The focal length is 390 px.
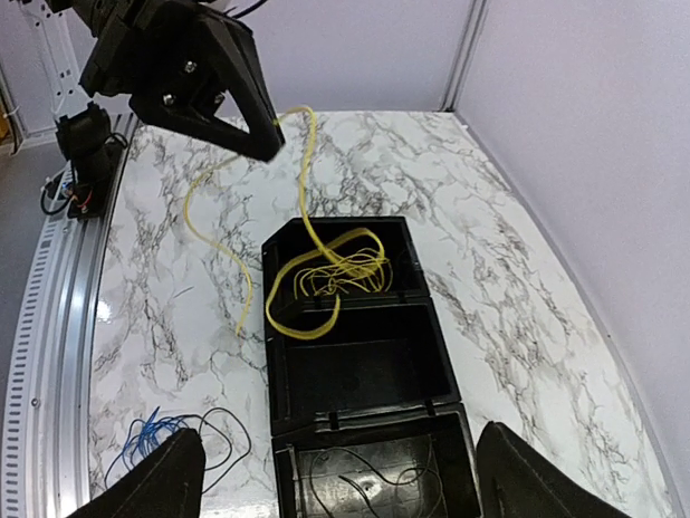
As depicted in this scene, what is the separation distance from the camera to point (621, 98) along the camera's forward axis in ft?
1.425

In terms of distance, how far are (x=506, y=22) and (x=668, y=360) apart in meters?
0.679

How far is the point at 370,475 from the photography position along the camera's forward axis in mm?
350

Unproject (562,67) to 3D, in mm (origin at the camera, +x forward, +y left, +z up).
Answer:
(532, -373, 326)

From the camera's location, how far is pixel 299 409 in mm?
387

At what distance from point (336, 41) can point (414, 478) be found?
2.548ft

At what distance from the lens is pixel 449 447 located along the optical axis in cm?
33.7

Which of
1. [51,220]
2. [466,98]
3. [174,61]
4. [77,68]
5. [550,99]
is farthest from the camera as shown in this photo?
[466,98]

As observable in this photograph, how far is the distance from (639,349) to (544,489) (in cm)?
57.0

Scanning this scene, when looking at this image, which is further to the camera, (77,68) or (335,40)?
(335,40)

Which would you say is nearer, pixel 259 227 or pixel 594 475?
pixel 594 475

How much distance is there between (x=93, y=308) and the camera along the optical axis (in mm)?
425

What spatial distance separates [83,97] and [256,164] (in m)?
0.309

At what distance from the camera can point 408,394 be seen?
413 millimetres

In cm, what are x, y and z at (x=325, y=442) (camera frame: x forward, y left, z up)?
(34.9, 1.9, -18.0)

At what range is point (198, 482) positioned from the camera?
0.289 feet

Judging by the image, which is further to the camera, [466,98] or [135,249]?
[466,98]

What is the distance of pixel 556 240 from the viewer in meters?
0.616

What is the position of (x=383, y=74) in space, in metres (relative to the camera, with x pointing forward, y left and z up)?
(0.805, -0.089, 0.419)

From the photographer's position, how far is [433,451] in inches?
14.58

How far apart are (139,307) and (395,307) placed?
12.36 inches

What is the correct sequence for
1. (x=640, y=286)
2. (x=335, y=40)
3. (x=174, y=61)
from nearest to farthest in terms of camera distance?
(x=174, y=61)
(x=640, y=286)
(x=335, y=40)

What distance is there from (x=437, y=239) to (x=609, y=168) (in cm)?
30.1
